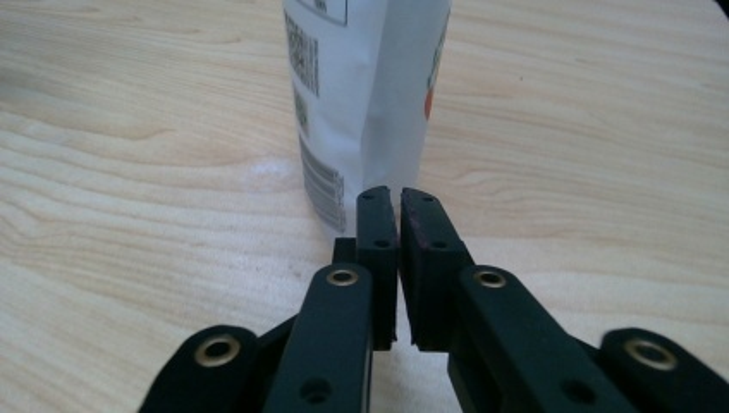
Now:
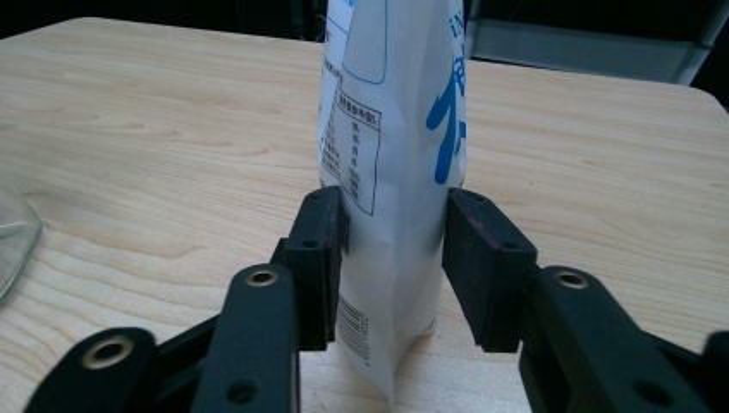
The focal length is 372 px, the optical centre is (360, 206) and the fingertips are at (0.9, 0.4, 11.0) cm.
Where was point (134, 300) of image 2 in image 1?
[97, 178]
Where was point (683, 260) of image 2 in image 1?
[666, 151]
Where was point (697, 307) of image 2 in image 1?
[675, 192]
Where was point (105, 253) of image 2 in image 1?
[62, 134]
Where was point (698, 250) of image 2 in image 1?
[682, 142]
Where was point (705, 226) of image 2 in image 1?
[692, 122]
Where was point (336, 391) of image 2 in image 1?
[312, 261]
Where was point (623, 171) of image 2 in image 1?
[616, 70]
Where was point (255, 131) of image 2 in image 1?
[226, 20]
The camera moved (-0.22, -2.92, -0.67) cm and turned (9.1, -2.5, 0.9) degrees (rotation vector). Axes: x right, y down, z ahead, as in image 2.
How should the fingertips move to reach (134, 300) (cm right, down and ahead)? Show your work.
In image 1: (97, 178)
Lens distortion: small
Corrected for the turn = (97, 178) rotated by (-9.1, 2.5, -0.9) degrees = (120, 241)
Disparity in y = 241 - 300 = -59 px
Pixels from centre = 241 - 206 = 35 px
Depth = (focal length · move down - pixels from centre · move ahead) / disparity = (372 · (-2.92) - 35 · (-0.67)) / (-59) = (-1086.24 - (-23.45)) / (-59) = -1062.79 / (-59) = 18.0 cm
Right of the camera = (x - centre x) · depth / focal length = (134 - 360) · 18.0 / 372 = -10.9 cm
Down from the camera = (y - centre y) · depth / focal length = (300 - 206) · 18.0 / 372 = 4.5 cm
From the fingertips = (right, down, depth) - fingertips = (-10.9, 4.5, 18.0) - (0.9, 0.4, 11.0) = (-11.8, 4.1, 7.0) cm
Would the fingertips close on that exact spot? no
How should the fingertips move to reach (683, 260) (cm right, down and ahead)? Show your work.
In image 1: (666, 151)
Lens distortion: small
Corrected for the turn = (666, 151) rotated by (-9.1, 2.5, -0.9) degrees = (690, 205)
Disparity in y = 205 - 260 = -55 px
Pixels from centre = 205 - 206 = -1 px
Depth = (focal length · move down - pixels from centre · move ahead) / disparity = (372 · (-2.92) - (-1) · (-0.67)) / (-55) = (-1086.24 - 0.67) / (-55) = -1086.91 / (-55) = 19.8 cm
Right of the camera ≈ 17.4 cm
Down from the camera ≈ 2.9 cm
From the fingertips = (right, down, depth) - fingertips = (17.4, 2.9, 19.8) - (0.9, 0.4, 11.0) = (16.5, 2.5, 8.8) cm
Would the fingertips close on that exact spot? no
